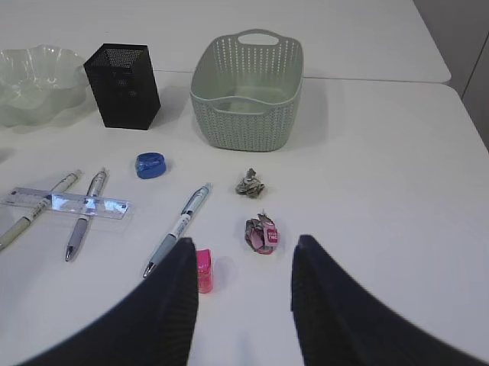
Operator: If a cloth were dragged sideways across the view toward the right, which would be the final one it met, the ruler seen at (21,197) or the blue sharpener seen at (150,163)?
Robot: The blue sharpener.
Operator: Would a person facing the camera see the ruler seen at (21,197) to the left of the pink pencil sharpener seen at (204,264)?
Robot: No.
Operator: If the picture were flipped upside down, would the pink pencil sharpener seen at (204,264) be below the blue sharpener seen at (150,163)?
Robot: No.
Operator: If the blue sharpener seen at (150,163) swapped spots with whatever lies at the centre of the frame, would the blue sharpener seen at (150,163) head left or right?
Robot: Right.
